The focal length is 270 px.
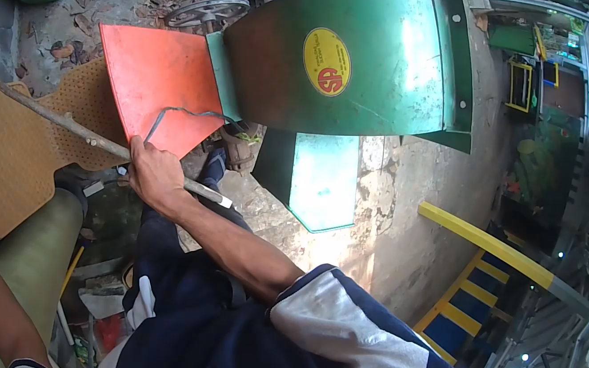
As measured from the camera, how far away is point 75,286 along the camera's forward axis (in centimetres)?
88.6

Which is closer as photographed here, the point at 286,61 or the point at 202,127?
the point at 286,61

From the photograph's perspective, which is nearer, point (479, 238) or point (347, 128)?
point (347, 128)

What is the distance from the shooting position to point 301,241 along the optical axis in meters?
1.921

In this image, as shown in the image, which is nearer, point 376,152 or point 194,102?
point 194,102

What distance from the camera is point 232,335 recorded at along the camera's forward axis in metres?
0.279

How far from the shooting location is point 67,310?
88.0cm

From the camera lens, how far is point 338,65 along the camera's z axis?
1.057ft

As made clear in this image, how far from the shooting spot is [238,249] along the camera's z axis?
0.400 metres

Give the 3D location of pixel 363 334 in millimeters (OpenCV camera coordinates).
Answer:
(68, 133, 216)

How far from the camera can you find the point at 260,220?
5.372 ft

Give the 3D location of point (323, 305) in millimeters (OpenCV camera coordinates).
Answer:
(41, 148, 315)

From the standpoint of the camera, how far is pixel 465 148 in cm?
36.0

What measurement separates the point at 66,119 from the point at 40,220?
500 millimetres

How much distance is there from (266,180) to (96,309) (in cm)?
102.2

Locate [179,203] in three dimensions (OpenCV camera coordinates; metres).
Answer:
(-0.183, 0.030, 0.409)

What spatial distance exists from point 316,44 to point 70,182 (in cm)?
126.7

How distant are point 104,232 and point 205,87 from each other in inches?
42.62

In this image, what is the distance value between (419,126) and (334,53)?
0.486ft

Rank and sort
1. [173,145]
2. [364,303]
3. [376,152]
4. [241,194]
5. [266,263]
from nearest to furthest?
[364,303]
[266,263]
[173,145]
[241,194]
[376,152]

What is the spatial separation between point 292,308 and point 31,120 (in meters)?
0.846

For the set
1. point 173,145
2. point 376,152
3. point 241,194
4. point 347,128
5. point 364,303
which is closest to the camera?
point 364,303

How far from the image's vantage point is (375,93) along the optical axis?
1.073 feet
